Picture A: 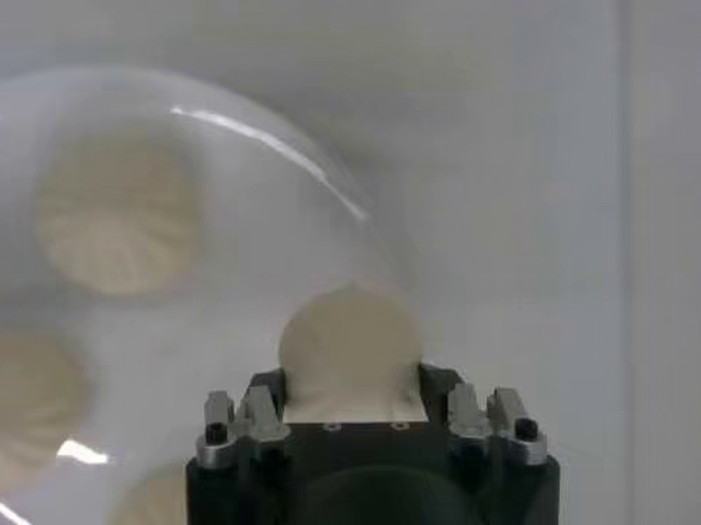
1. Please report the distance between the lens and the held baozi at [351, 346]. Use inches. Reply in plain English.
The camera is separated from the held baozi at [351, 346] by 8.5 inches.
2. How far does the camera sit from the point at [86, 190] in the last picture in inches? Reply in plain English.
Along the camera's viewing axis, the point at [86, 190] in the last picture is 9.6 inches out.
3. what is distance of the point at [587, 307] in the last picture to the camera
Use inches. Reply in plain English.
In camera coordinates, the point at [587, 307] in the last picture has a depth of 14.5 inches.
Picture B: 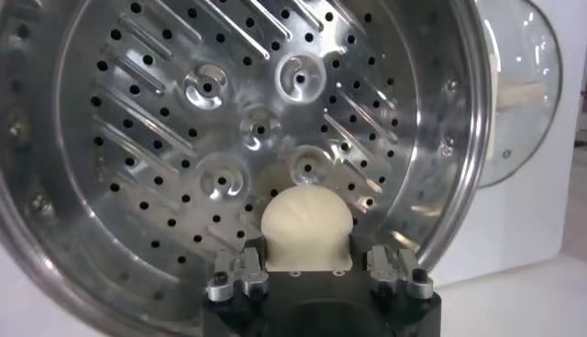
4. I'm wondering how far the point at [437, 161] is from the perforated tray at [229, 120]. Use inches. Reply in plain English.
Between the perforated tray at [229, 120] and the point at [437, 161], the distance is 6.6 inches.
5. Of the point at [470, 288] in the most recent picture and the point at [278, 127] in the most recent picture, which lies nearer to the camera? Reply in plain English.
Between the point at [470, 288] in the most recent picture and the point at [278, 127] in the most recent picture, the lens is nearest to the point at [278, 127] in the most recent picture.
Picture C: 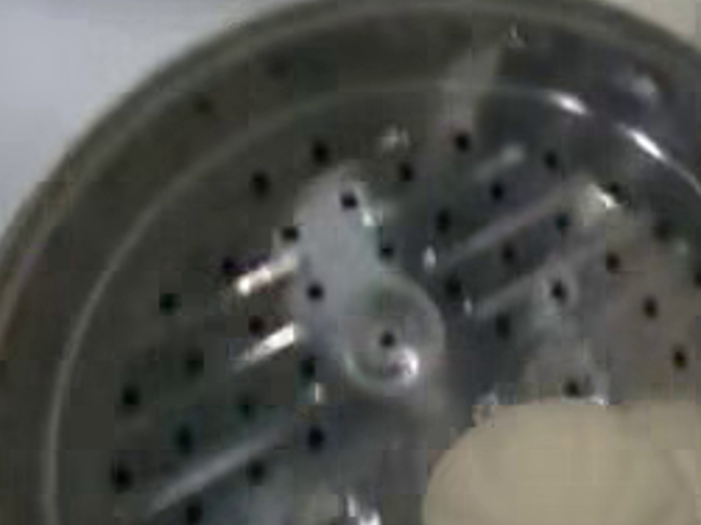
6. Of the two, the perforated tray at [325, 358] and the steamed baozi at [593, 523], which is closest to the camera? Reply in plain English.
Out of the perforated tray at [325, 358] and the steamed baozi at [593, 523], closest to the camera is the steamed baozi.
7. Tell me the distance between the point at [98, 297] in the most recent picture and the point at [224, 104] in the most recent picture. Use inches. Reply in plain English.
The real-world distance between the point at [98, 297] in the most recent picture and the point at [224, 104] in the most recent picture is approximately 3.2 inches.
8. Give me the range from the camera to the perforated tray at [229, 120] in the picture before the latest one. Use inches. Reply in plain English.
The perforated tray at [229, 120] in the picture before the latest one sits 9.3 inches from the camera.
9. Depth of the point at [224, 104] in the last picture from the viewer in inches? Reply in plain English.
The point at [224, 104] in the last picture sits 12.4 inches from the camera.
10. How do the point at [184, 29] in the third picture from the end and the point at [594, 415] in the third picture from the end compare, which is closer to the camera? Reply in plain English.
Between the point at [594, 415] in the third picture from the end and the point at [184, 29] in the third picture from the end, the nearer to the camera turns out to be the point at [184, 29] in the third picture from the end.
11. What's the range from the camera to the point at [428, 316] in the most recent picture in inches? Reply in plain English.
The estimated depth of the point at [428, 316] in the most recent picture from the camera is 13.5 inches.
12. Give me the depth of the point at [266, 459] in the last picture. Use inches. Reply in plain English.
The distance from the camera to the point at [266, 459] in the last picture is 13.2 inches.
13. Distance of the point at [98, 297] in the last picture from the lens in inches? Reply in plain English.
The range from the camera to the point at [98, 297] in the last picture is 13.4 inches.
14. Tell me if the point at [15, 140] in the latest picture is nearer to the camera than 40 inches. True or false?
true
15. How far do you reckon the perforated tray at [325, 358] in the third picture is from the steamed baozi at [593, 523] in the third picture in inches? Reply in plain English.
Measured in 3D, the distance from the perforated tray at [325, 358] in the third picture to the steamed baozi at [593, 523] in the third picture is 6.0 inches.
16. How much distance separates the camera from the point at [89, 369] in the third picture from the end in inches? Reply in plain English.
Relative to the camera, the point at [89, 369] in the third picture from the end sits at a depth of 9.8 inches.
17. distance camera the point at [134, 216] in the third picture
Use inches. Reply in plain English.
The distance from the camera to the point at [134, 216] in the third picture is 13.4 inches.
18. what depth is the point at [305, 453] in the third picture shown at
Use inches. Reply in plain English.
The point at [305, 453] in the third picture shown appears at a camera distance of 13.2 inches.
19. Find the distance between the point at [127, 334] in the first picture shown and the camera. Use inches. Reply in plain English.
The camera is separated from the point at [127, 334] in the first picture shown by 10.0 inches.
